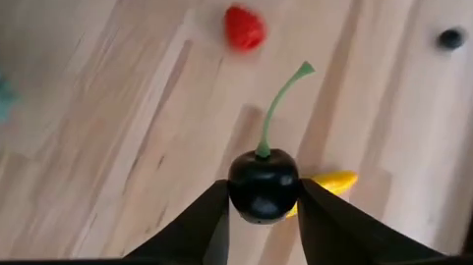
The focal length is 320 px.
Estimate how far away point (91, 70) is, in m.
0.175
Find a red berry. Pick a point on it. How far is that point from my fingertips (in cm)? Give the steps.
Where the fingertips would meet: pixel (267, 192), depth ≈ 10.9 cm
Red berry: pixel (245, 29), depth ≈ 17.8 cm
Ahead = object depth − fingertip depth = 17.8 − 10.9 = 6.9 cm
Right of the fingertips ≈ -0.6 cm
Down from the fingertips ≈ -8.0 cm
Distance = √(ahead² + right² + down²) = √(6.9² + (-0.6)² + (-8.0)²) = 10.6 cm
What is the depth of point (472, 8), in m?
0.234
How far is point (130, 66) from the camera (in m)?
0.179
